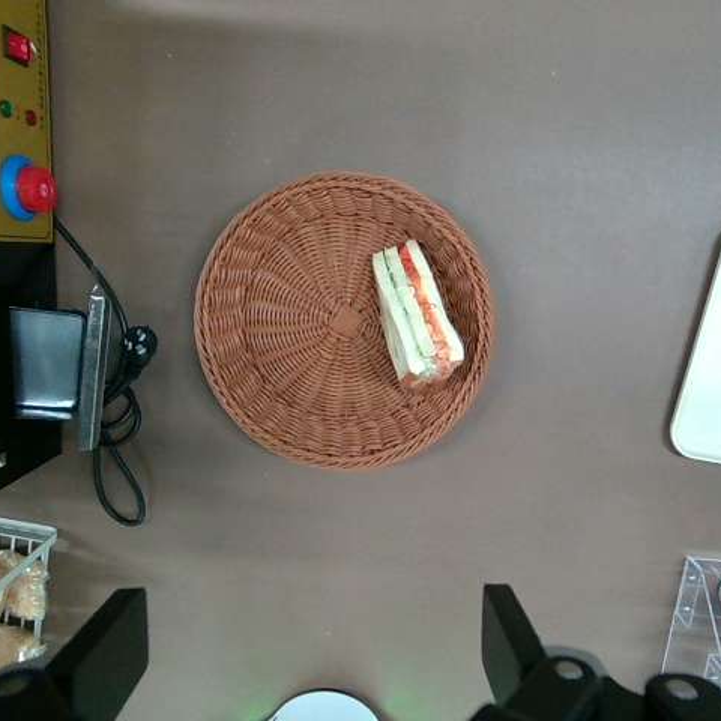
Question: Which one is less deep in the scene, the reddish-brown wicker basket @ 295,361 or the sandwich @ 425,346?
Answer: Should be the sandwich.

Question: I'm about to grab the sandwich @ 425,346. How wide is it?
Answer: It's about 6 centimeters across.

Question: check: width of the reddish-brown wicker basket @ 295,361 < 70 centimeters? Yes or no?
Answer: yes

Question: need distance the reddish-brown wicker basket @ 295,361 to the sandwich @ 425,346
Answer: Around 17 centimeters, point to point.

